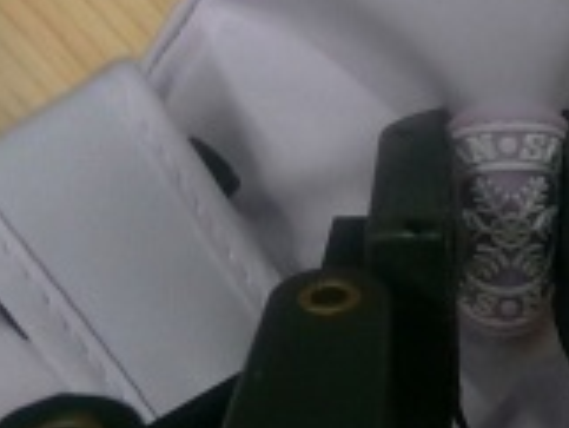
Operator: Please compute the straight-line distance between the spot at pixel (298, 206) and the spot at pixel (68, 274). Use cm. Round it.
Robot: 3 centimetres.
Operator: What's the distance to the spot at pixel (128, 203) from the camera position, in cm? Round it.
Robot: 9 centimetres.
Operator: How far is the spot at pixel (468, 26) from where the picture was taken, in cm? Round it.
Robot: 10 centimetres.
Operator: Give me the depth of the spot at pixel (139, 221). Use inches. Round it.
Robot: 3 inches.
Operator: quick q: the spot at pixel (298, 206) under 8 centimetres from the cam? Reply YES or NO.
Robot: NO.
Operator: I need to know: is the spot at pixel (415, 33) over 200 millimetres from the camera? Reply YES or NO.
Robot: NO.
